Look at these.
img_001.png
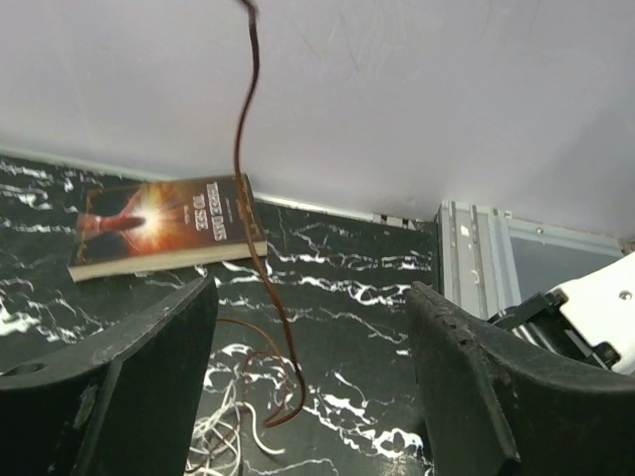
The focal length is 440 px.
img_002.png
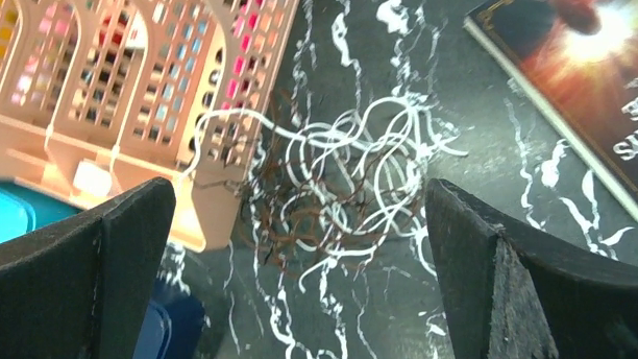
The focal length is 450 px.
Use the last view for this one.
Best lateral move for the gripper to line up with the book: right.
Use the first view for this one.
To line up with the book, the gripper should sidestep left.
